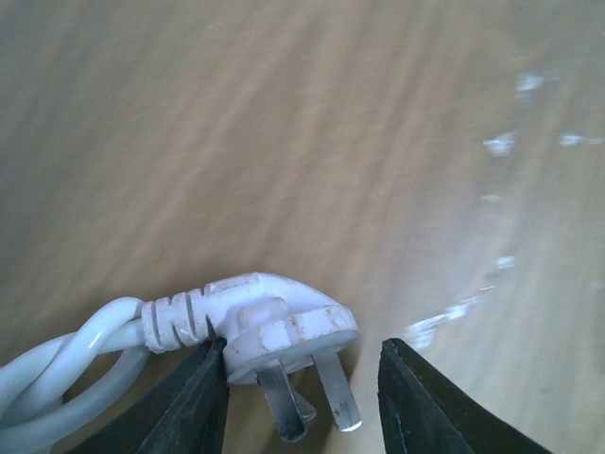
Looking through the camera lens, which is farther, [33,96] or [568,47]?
[568,47]

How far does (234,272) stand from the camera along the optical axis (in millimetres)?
106

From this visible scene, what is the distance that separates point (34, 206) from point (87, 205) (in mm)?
14

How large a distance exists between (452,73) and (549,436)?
0.391ft

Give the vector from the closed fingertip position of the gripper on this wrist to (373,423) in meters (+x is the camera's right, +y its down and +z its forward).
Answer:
(0.020, 0.021, 0.011)

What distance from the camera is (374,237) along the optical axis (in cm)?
11.3

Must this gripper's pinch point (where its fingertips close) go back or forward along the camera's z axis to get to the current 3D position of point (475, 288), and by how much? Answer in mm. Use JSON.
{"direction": "forward", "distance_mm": 20}

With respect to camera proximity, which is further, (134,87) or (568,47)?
(568,47)

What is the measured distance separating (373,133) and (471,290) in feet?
0.19

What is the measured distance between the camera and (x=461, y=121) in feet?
0.40

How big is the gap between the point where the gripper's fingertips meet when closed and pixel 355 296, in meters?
0.03

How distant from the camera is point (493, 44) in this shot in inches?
4.95

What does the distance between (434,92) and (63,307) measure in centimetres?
12.8

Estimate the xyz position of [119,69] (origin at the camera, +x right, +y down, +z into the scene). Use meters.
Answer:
(-0.053, -0.047, 0.108)

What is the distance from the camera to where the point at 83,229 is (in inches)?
4.01

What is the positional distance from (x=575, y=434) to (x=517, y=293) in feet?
0.15

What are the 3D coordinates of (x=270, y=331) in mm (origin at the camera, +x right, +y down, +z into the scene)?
(-6, 21, 77)

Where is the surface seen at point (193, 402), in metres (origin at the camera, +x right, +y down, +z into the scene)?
(-0.021, 0.033, 0.070)

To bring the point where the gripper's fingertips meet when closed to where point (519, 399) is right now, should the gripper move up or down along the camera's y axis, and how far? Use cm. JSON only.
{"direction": "down", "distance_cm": 1.8}

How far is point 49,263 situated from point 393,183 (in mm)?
101

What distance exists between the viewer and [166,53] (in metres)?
0.11

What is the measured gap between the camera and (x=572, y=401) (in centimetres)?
11.5

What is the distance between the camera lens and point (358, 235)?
11.2cm

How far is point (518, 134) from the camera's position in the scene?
123 millimetres

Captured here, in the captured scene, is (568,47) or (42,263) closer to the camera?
(42,263)
